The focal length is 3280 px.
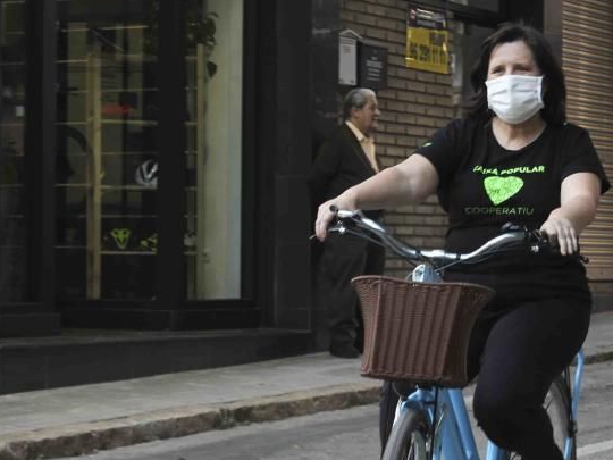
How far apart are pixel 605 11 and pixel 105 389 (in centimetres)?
1633

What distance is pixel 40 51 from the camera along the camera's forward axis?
22531mm

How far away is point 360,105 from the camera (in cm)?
2519

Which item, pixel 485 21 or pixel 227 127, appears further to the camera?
pixel 485 21

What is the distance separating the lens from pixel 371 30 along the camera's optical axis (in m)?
28.3

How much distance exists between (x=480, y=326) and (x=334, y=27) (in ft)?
56.4

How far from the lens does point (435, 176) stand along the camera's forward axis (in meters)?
9.43

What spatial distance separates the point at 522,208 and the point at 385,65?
19.0 m

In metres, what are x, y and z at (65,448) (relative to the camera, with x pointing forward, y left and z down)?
(17.38, 1.28, 1.15)

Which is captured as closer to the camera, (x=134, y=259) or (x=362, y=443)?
(x=362, y=443)

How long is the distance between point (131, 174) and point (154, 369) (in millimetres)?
2289

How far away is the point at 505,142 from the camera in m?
9.54

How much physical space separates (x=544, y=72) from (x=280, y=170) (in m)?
16.1

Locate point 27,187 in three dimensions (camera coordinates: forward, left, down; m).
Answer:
(22.75, 1.93, -0.29)

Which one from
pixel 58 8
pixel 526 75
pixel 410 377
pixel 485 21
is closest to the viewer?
pixel 410 377

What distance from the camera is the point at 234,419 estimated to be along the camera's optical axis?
64.7ft

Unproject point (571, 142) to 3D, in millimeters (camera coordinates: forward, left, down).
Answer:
(9455, -764, -252)

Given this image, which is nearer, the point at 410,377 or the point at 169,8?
the point at 410,377

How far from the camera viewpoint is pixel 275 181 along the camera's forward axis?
84.0 ft

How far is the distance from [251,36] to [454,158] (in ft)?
53.9

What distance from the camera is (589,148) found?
9.48m

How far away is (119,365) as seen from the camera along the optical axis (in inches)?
880

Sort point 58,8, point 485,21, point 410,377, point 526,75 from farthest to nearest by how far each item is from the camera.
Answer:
point 485,21 > point 58,8 > point 526,75 > point 410,377
